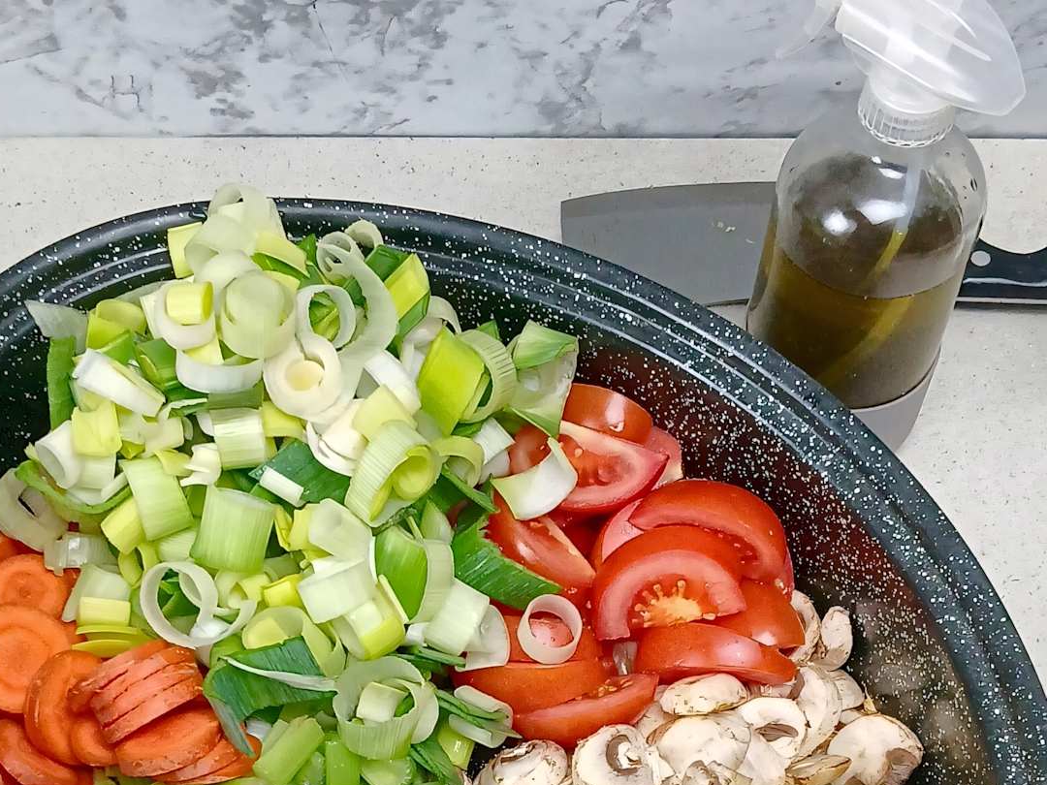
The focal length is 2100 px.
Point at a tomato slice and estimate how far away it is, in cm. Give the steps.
Position in the image: (710, 655)
Opposite edges: (639, 645), (796, 668)
Apparent size = sqrt((796 - 639)**2 + (668 - 645)**2) = 159 px
Actual size ~ 5.4 cm
Depth = focal length * actual size / apparent size = 2100 * 5.4 / 159 = 71.3 cm
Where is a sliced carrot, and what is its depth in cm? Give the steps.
Position in the image: (56, 704)
Opposite edges: (47, 754), (65, 650)
Apparent size = sqrt((65 - 47)**2 + (754 - 650)**2) = 106 px
Actual size ~ 3.5 cm
Depth = focal length * actual size / apparent size = 2100 * 3.5 / 106 = 69.3 cm
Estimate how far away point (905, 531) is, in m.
0.70
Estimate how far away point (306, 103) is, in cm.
90.2
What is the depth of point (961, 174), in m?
0.74
